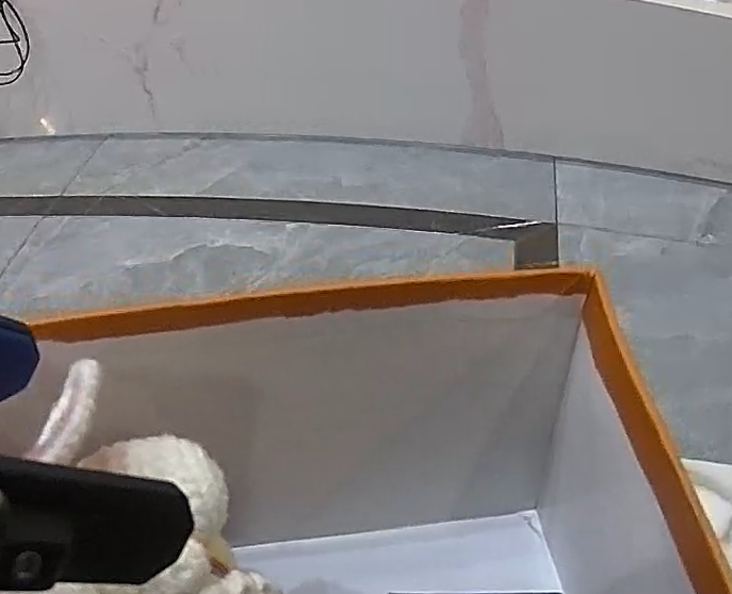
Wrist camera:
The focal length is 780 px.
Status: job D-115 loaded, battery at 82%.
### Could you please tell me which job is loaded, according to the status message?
Job D-115.

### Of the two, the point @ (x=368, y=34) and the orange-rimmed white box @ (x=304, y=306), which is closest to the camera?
The orange-rimmed white box

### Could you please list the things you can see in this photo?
I can see an open box, a fluffy white toy, parts of the gripper and a tiled floor with a marble-like pattern.

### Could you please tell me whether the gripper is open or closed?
It appears to be open.

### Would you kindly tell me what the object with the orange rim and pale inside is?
An open box.

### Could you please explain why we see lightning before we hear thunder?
Light travels much faster than sound, so the flash reaches us first.

